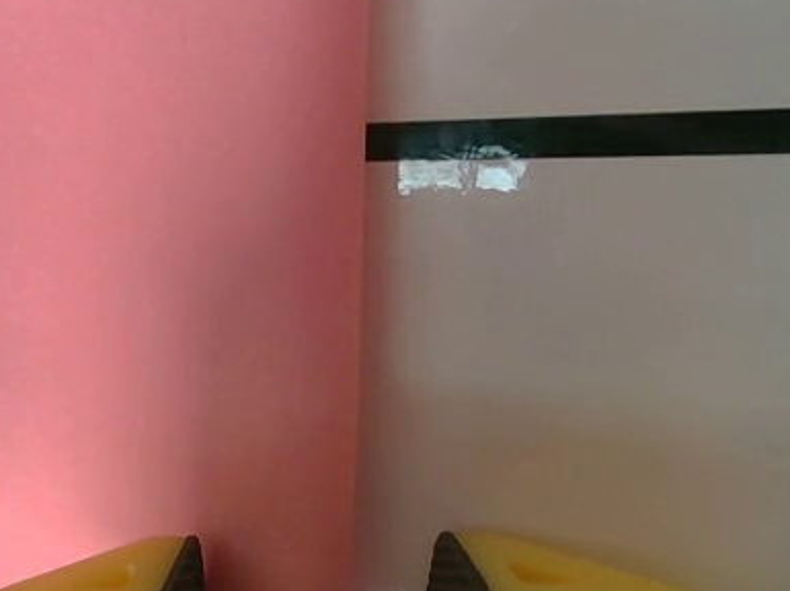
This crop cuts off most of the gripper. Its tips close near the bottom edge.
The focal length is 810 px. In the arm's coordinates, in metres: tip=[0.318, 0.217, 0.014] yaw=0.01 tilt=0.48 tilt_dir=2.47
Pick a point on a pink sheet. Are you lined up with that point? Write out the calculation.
Pink sheet: pixel (70, 83)
Spot straight below the gripper: (323, 574)
Gap right in the picture ≈ -0.030 m
Gap up in the picture ≈ 0.057 m
Picture right, in the arm's axes = (cos(yaw), sin(yaw)) = (cos(0.01), sin(0.01)) = (1.000, 0.010)
Picture up, in the arm's axes = (-sin(yaw), cos(yaw)) = (-0.010, 1.000)
Move = gap right × picture right + gap up × picture up = -0.030 × (1.000, 0.010) + 0.057 × (-0.010, 1.000) = (-0.031, 0.057) m
Target = tip + move = (0.318, 0.217) + (-0.031, 0.057) = (0.287, 0.274) m
Distance to move = √((-0.031)² + 0.057²) = 0.065 m
Lined up (within 0.02 m)? 0.065 ≥ 0.02, so no
